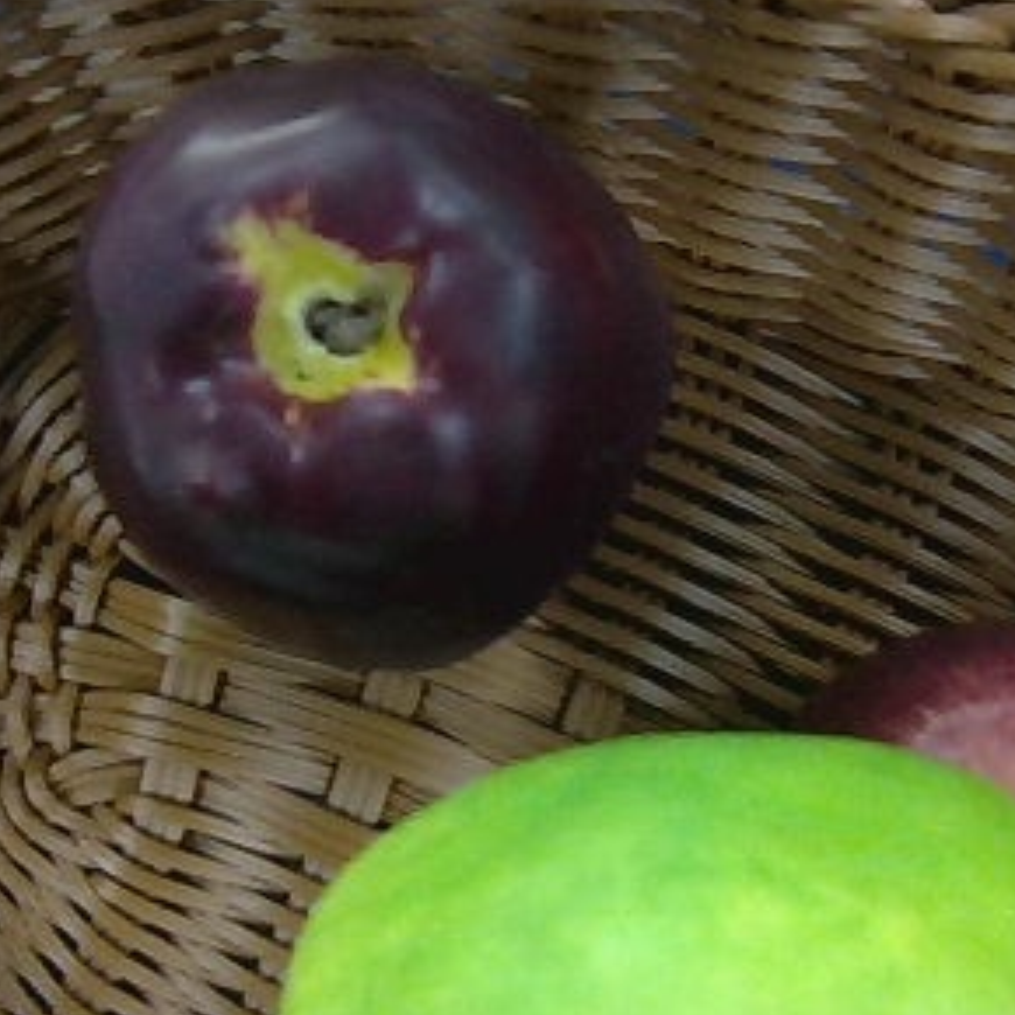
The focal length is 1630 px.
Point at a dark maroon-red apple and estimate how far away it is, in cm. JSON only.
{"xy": [372, 320], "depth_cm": 17.6}
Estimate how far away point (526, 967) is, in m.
0.121
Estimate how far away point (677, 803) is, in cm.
13.1
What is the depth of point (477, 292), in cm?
17.7
